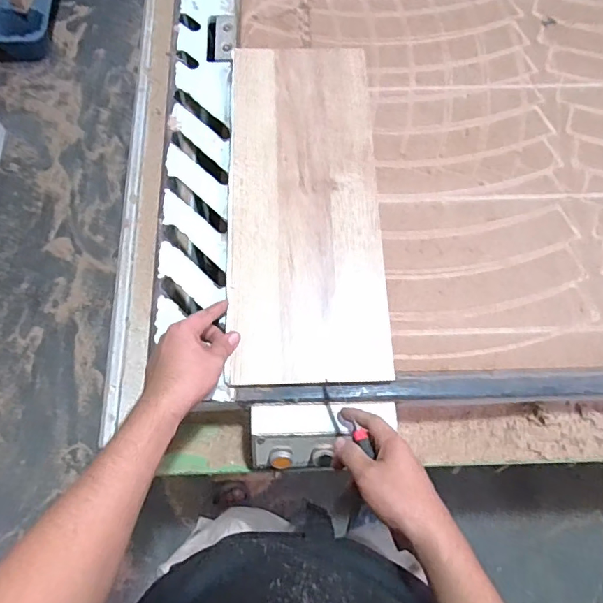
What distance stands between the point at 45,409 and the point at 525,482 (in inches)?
55.63

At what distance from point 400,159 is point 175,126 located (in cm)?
34.6

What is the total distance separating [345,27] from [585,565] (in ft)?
4.78

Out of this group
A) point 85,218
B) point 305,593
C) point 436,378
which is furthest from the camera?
point 85,218

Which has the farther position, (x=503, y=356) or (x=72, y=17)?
(x=72, y=17)

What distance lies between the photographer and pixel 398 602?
0.41 metres

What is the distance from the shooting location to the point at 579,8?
2.546ft

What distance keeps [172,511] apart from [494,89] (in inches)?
50.77

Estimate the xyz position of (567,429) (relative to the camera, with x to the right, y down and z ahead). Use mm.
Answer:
(381, 183, 689)

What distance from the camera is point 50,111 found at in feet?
5.80

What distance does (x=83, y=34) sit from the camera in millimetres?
1869

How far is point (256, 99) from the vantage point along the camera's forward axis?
0.72 m

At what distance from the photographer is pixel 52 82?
179.9 cm

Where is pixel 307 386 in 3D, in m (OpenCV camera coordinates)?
(0.007, 0.107, 0.600)

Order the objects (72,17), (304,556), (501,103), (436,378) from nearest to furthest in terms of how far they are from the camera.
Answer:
1. (304,556)
2. (436,378)
3. (501,103)
4. (72,17)

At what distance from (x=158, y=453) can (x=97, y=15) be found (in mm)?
2037

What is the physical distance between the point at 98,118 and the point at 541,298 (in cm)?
169.4

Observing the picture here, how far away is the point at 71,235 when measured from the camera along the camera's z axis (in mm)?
1615

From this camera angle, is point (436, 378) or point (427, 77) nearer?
point (436, 378)

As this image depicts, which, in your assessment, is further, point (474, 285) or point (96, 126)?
point (96, 126)

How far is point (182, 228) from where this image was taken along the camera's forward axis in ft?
2.20

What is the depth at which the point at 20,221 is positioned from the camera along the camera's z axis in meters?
1.61

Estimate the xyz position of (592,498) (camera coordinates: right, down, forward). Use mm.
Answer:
(811, 550, 1349)
